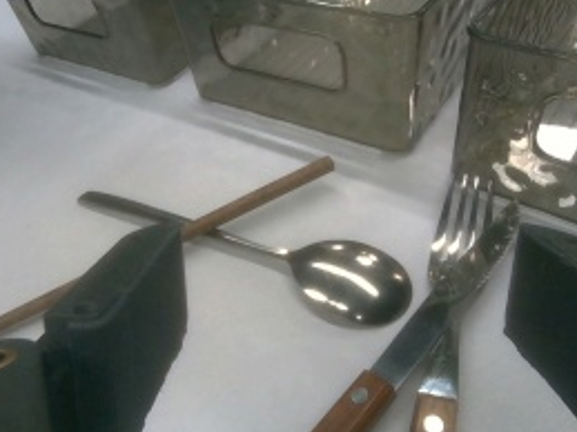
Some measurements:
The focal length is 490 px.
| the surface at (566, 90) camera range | 6.7 inches |
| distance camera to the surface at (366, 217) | 9.1 inches |
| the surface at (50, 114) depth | 13.2 inches |
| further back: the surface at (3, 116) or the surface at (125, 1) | The surface at (3, 116) |
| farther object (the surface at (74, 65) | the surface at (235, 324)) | The surface at (74, 65) |
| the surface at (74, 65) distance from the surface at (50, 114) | 2.5 inches |
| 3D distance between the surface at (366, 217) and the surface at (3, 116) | 10.6 inches |
